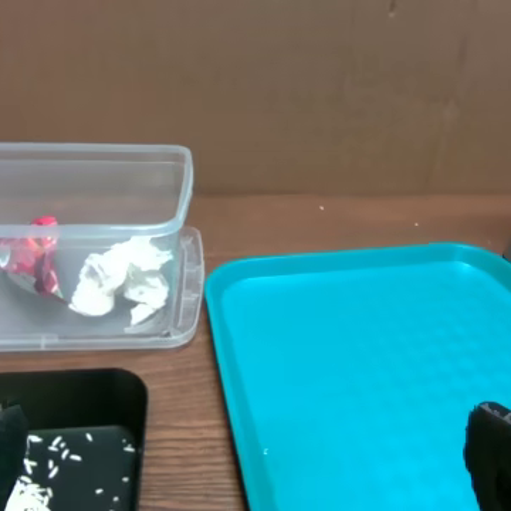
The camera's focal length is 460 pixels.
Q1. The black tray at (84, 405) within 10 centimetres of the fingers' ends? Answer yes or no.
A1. no

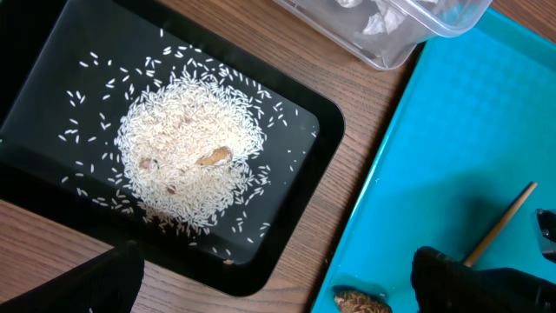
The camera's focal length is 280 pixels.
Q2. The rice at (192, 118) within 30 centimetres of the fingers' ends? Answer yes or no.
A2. yes

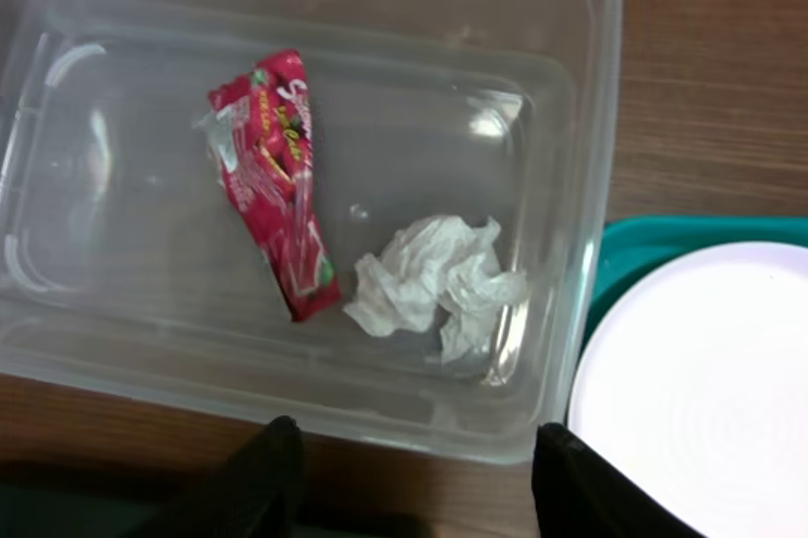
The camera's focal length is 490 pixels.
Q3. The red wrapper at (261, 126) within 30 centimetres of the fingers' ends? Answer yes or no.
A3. yes

